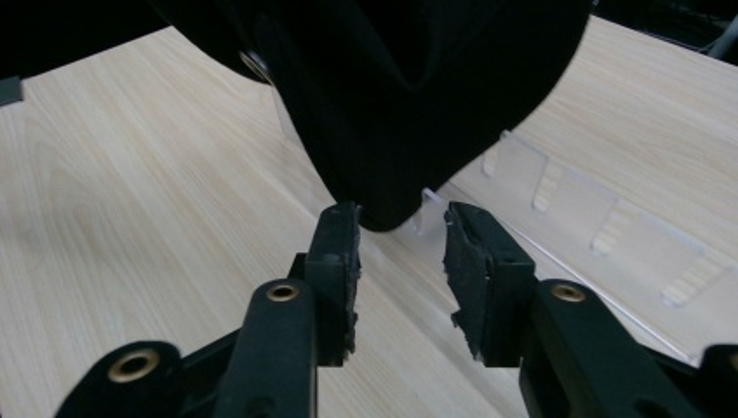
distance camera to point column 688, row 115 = 320 mm
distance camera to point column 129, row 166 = 296 mm
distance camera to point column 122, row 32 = 450 mm
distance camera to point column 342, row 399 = 193 mm
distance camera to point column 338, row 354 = 81 mm
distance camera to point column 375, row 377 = 199 mm
